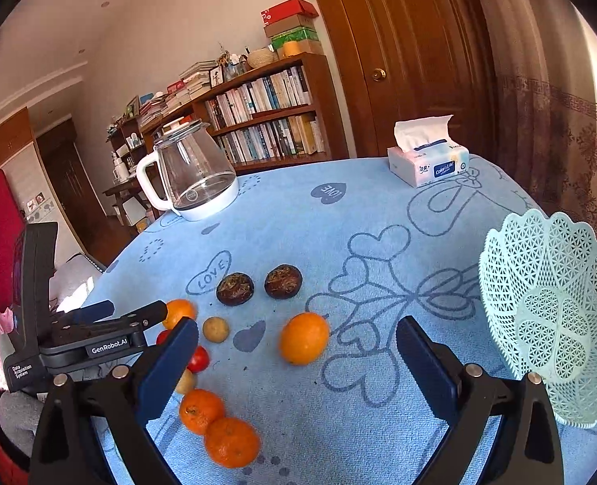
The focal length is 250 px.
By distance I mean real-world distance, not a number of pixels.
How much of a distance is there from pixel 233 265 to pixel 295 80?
3.598 feet

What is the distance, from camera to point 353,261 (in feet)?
0.885

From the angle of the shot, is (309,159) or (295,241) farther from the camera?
(309,159)

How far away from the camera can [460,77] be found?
78.2cm

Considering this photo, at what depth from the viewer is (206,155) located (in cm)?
44.5

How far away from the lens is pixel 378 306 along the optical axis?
213 millimetres

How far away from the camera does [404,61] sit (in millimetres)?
876

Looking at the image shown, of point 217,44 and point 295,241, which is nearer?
point 295,241

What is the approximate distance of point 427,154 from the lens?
341 millimetres

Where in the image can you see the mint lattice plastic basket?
(555, 308)

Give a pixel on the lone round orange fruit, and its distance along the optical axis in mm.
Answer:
[303,338], 177 mm

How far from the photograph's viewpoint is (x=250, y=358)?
0.672 feet

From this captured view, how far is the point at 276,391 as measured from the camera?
173 mm

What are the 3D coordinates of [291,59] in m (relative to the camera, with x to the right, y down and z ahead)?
(-0.027, -0.829, 0.897)

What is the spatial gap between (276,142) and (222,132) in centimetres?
37.6

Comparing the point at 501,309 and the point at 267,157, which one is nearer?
the point at 501,309

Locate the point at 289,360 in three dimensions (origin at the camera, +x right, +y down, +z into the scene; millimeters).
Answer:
(-7, 93, 181)

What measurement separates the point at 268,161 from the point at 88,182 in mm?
4359

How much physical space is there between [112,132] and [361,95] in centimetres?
272.6
